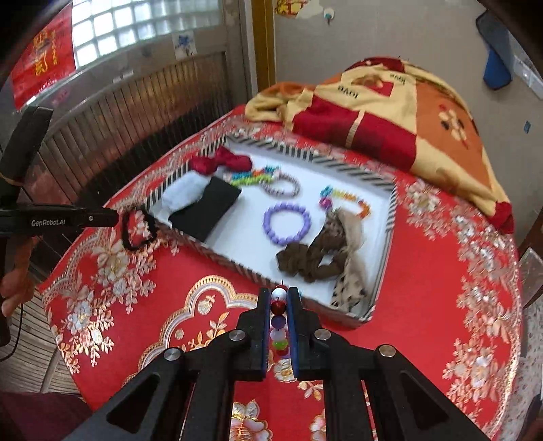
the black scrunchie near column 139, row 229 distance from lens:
286 millimetres
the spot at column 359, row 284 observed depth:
193 millimetres
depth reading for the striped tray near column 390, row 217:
254 millimetres
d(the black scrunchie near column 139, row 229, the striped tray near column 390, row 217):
376 millimetres
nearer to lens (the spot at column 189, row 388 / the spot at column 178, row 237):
The spot at column 189, row 388
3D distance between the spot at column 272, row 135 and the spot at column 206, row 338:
419 millimetres
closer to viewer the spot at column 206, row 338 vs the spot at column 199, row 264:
The spot at column 206, row 338
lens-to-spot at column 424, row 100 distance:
372 millimetres
